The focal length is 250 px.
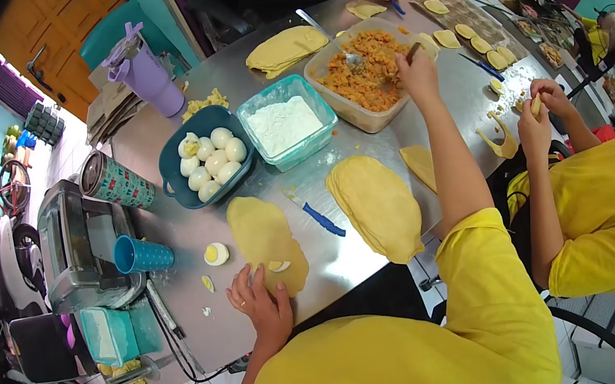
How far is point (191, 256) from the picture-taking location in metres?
0.455

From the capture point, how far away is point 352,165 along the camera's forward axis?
16.98 inches

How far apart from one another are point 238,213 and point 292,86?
0.873 ft

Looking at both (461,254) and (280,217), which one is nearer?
(461,254)

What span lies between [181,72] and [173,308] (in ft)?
3.115

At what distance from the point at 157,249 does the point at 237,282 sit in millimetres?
179

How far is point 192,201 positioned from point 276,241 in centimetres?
18.0

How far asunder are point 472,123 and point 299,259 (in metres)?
0.489

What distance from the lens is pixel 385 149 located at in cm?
46.7

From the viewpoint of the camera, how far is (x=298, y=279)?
420 mm

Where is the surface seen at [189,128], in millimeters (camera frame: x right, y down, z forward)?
(-238, -128, 448)

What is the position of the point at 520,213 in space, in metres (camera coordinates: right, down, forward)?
(0.546, 0.049, 0.467)

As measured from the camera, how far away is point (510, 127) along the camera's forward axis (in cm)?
45.8

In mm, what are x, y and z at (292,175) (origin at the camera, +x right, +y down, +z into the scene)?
(-29, -31, 477)

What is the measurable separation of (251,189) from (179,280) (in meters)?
0.247

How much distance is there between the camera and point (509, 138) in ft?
1.440

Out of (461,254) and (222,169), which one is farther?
(222,169)

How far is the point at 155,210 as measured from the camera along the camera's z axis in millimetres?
493

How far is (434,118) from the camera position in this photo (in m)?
0.323

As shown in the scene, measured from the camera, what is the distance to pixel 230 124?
0.483m
